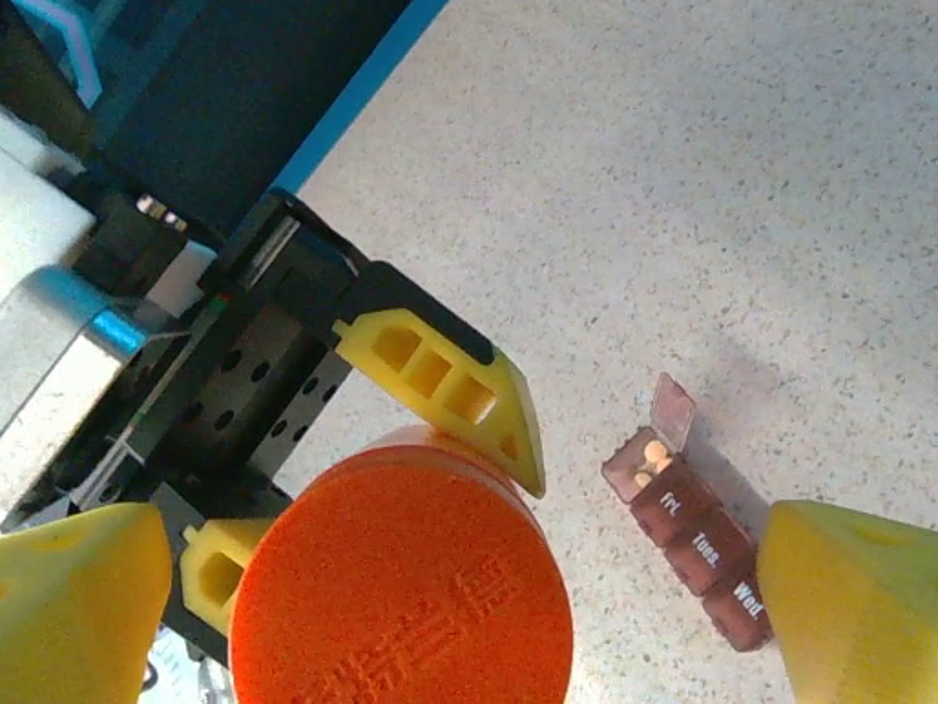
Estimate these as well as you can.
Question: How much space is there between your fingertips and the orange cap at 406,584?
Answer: The fingertips are 1.6 cm from the orange cap at 406,584.

